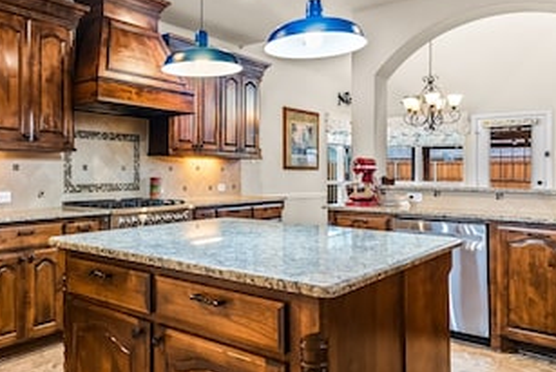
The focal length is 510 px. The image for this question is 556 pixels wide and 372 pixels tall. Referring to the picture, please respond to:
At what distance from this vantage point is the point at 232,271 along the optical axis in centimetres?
150

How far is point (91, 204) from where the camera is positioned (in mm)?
3881

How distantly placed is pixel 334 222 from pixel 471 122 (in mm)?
5427

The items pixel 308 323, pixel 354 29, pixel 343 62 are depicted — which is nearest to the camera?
pixel 308 323

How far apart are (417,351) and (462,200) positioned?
8.69ft

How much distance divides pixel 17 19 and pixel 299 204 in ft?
15.4

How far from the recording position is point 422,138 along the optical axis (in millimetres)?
9565

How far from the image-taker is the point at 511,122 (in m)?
8.65

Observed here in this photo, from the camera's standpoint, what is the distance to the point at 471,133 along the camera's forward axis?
9068mm

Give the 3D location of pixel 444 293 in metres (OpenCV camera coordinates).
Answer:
(0.65, 0.43, 2.29)

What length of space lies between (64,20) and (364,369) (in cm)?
319

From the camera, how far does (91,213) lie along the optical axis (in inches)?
135

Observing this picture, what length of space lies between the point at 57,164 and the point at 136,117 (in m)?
0.98

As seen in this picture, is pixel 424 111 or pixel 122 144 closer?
pixel 122 144

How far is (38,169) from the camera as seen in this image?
146 inches

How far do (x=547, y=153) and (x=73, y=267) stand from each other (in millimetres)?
7899

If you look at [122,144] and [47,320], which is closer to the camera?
[47,320]

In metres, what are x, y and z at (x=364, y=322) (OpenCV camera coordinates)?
(0.24, 0.40, 1.63)

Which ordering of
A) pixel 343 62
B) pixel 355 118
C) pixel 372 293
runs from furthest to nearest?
pixel 343 62, pixel 355 118, pixel 372 293

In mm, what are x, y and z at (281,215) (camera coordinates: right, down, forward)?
(-9, 326, 6060)

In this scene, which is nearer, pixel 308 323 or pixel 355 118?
pixel 308 323

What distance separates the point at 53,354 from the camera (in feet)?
10.5

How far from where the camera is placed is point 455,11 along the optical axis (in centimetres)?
445
